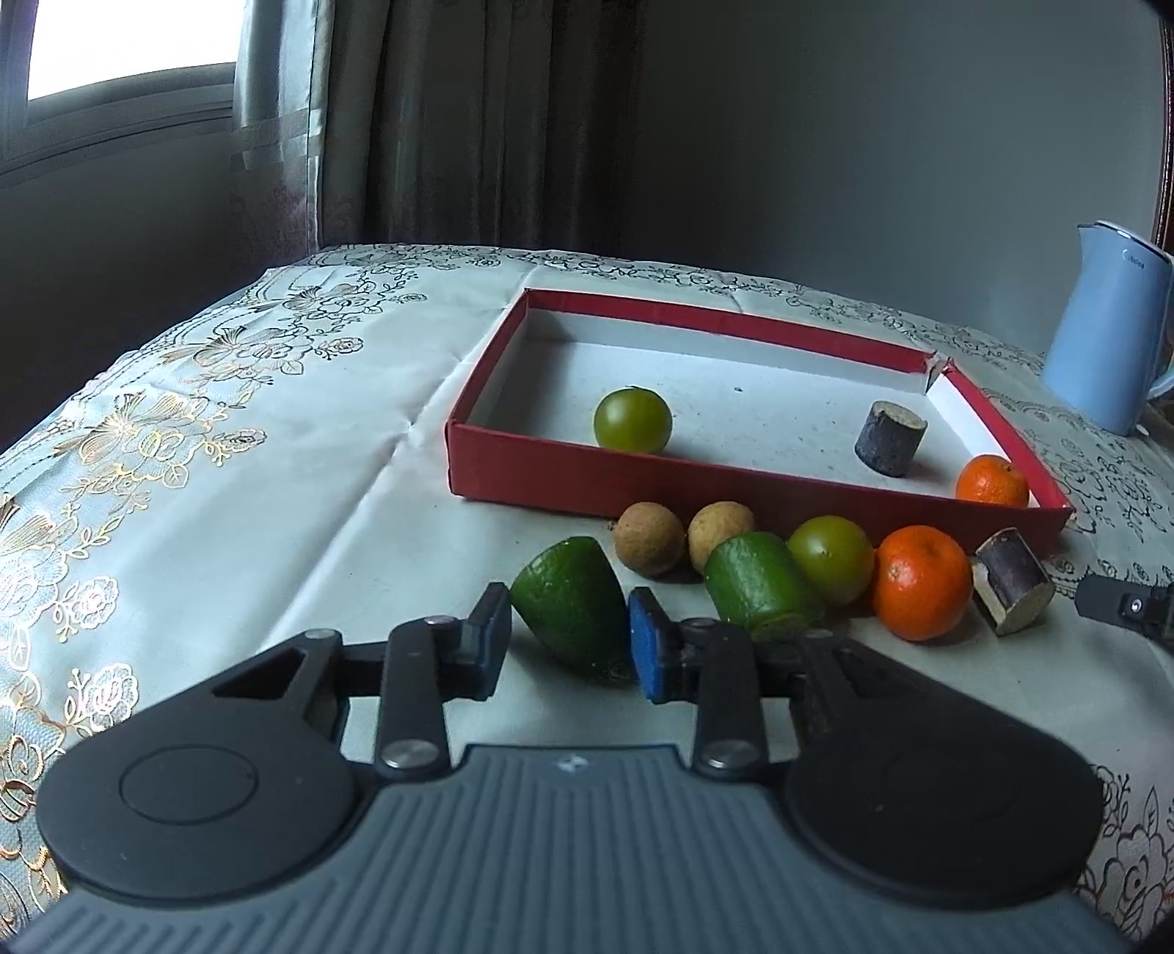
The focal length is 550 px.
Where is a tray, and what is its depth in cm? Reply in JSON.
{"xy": [768, 398], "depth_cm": 31.3}
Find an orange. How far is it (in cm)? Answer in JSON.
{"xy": [923, 584], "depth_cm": 15.7}
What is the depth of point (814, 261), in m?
1.062
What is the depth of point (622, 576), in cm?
19.0
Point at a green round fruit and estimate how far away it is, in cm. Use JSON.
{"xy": [633, 419], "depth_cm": 22.7}
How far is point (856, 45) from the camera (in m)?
0.782
